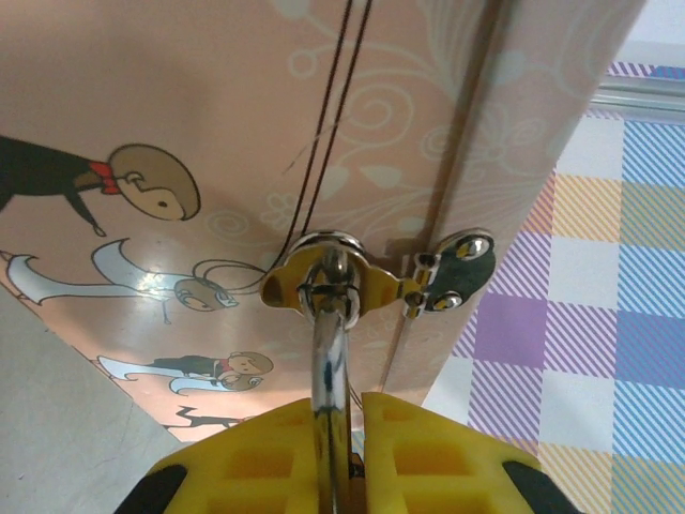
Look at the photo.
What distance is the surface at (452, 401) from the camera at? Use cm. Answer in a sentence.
The z-distance from the camera to the surface at (452, 401) is 52.8 centimeters.
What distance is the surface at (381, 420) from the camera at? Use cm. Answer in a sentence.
The z-distance from the camera to the surface at (381, 420) is 7.6 centimeters.
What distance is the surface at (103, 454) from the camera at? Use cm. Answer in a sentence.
The z-distance from the camera to the surface at (103, 454) is 17.5 centimeters.
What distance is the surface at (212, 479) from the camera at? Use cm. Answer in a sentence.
The z-distance from the camera to the surface at (212, 479) is 6.0 centimeters.
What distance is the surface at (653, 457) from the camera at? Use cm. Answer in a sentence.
The z-distance from the camera to the surface at (653, 457) is 50.4 centimeters.
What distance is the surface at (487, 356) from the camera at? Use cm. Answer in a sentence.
The z-distance from the camera to the surface at (487, 356) is 53.7 centimeters.
